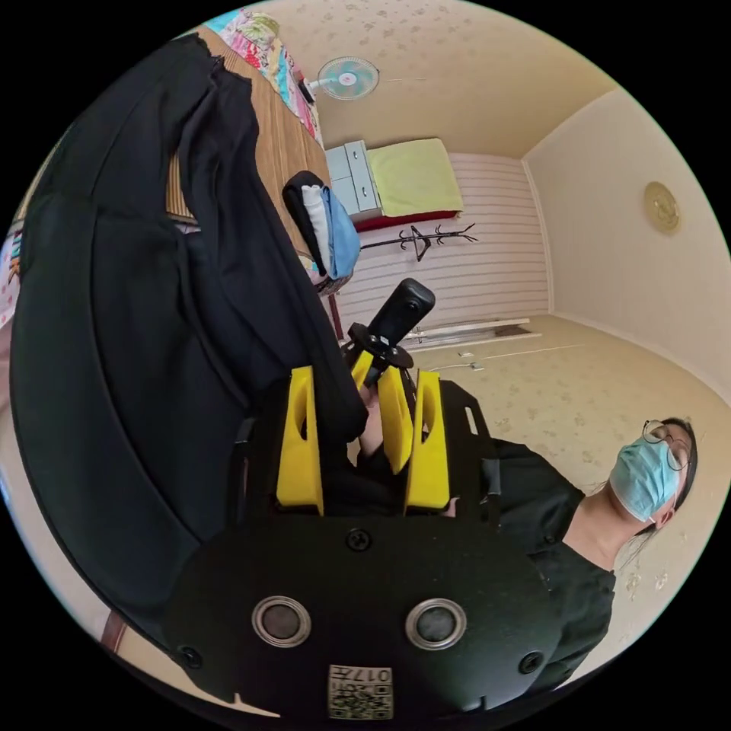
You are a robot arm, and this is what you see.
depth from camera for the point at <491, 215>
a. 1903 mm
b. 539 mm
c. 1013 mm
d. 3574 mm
a. 1903 mm

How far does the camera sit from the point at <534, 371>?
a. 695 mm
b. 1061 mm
b. 1061 mm

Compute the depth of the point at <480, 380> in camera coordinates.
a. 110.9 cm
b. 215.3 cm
a. 110.9 cm

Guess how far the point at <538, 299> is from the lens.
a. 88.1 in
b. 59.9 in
a. 88.1 in

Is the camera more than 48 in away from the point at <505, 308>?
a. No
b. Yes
b. Yes

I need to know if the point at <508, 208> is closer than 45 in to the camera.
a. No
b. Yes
a. No

